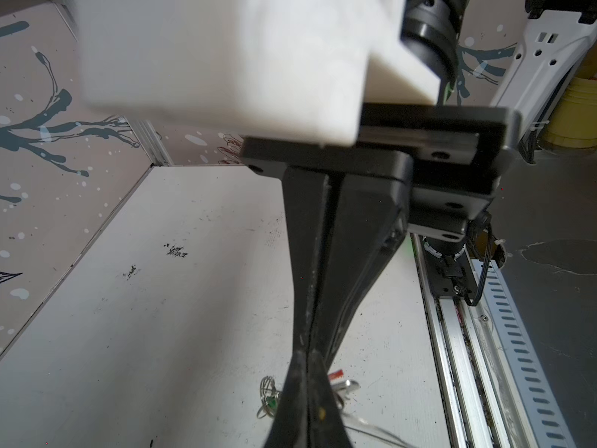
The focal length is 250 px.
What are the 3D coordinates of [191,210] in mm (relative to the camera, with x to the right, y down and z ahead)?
(-265, -33, 632)

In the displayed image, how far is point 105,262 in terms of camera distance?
55.8cm

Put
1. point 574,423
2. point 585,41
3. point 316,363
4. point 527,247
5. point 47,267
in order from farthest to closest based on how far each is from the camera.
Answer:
1. point 47,267
2. point 527,247
3. point 574,423
4. point 585,41
5. point 316,363

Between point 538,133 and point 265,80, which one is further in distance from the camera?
point 538,133

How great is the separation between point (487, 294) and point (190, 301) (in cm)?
51.4

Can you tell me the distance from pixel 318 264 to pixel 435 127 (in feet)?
0.201

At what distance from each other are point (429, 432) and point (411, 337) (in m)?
0.108

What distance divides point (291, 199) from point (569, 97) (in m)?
0.742

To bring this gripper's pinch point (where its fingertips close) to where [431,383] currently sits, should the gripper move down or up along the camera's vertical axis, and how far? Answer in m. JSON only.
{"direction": "down", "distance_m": 0.157}

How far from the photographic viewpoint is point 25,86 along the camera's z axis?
502 mm

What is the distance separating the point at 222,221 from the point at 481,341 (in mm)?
529

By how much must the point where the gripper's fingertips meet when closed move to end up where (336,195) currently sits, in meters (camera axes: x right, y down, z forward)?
(0.014, -0.060, 0.006)

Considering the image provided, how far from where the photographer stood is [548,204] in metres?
0.500

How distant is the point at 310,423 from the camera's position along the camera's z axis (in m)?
0.075

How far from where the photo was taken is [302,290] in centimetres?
9.9

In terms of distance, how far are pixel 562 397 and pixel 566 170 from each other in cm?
48.2

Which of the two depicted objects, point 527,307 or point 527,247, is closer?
point 527,307

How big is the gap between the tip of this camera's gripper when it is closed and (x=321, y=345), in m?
0.009

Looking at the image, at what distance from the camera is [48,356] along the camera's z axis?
0.442 metres

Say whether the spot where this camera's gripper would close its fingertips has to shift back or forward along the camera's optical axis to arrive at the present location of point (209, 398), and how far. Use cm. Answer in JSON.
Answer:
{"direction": "forward", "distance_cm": 27.4}

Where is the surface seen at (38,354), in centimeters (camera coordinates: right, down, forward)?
(-44.4, 20.8, 44.7)

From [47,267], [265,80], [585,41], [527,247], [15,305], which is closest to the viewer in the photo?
[265,80]

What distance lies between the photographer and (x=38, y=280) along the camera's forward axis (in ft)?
1.752

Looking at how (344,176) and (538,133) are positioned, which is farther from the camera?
(538,133)

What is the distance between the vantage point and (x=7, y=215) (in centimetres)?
48.6

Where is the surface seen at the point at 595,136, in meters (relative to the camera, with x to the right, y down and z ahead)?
(0.655, -0.179, 0.533)

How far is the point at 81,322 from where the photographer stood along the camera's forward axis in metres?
0.475
